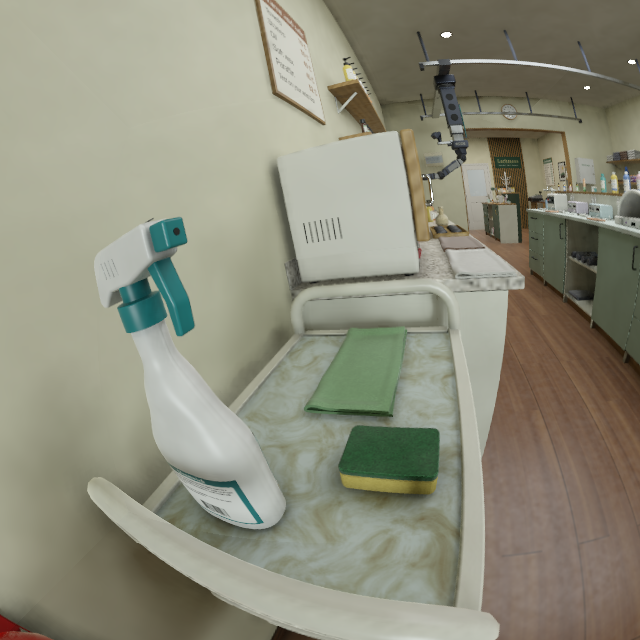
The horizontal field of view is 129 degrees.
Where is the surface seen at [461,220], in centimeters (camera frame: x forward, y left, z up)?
(427.7, -244.3, 171.8)

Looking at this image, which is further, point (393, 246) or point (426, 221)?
point (393, 246)

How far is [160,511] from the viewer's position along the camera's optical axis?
234mm

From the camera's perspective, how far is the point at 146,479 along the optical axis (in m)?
0.282

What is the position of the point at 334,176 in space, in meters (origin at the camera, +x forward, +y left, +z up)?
(0.572, -0.032, 0.317)

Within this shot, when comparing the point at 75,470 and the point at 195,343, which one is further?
the point at 195,343

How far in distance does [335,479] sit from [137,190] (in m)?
0.423

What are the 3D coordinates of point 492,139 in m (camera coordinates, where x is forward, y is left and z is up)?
(6.112, -5.106, 5.343)

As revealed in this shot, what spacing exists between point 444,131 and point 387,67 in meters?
1.782

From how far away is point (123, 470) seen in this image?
0.832ft

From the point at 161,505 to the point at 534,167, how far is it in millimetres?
9996

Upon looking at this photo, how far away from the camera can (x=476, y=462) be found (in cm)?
23.2

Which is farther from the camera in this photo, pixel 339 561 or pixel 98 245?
pixel 98 245

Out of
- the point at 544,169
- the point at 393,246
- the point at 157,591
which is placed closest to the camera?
the point at 157,591

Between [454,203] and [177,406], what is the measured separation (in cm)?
512.0

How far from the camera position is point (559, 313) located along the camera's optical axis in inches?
75.63

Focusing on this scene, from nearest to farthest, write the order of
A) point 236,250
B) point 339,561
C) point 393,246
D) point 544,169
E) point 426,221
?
1. point 339,561
2. point 236,250
3. point 426,221
4. point 393,246
5. point 544,169

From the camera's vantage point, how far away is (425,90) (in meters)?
3.191

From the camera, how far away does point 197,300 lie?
40.6cm

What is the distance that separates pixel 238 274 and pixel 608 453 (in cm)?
160.6

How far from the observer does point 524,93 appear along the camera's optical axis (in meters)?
2.723

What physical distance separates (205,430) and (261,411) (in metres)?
0.228

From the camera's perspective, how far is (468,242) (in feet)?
2.868
